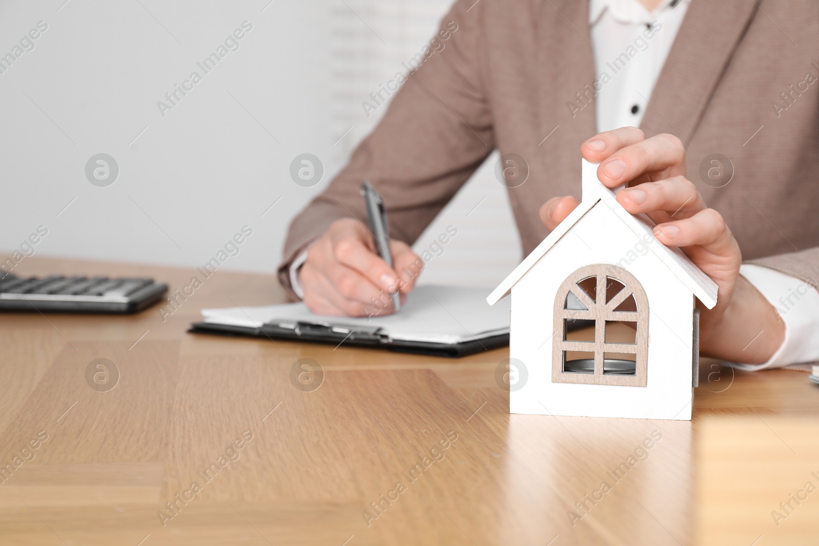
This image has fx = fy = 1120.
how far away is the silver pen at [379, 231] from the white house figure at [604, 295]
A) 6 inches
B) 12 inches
B
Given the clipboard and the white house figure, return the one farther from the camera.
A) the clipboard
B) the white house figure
A
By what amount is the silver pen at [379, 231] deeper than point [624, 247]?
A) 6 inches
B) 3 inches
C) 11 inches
C
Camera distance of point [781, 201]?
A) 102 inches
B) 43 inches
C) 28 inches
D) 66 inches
B
